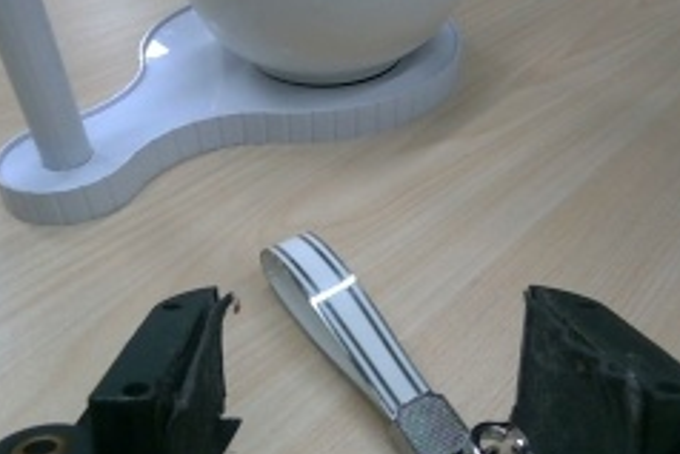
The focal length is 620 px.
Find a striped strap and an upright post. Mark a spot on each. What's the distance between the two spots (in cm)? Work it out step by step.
Striped strap: at (347, 324), depth ≈ 18.0 cm
Upright post: at (24, 61), depth ≈ 21.9 cm
Difference across the image ≈ 14.5 cm
Depth difference = 21.9 - 18.0 = 3.9 cm
Straight-line distance = sqrt(difference across the image^2 + depth difference^2) = sqrt(14.5^2 + 3.9^2) = 15.0 cm
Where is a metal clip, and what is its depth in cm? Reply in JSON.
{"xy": [435, 435], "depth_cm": 16.0}
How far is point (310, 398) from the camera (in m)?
0.181
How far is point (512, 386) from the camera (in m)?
0.182
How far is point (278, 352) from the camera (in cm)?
19.3
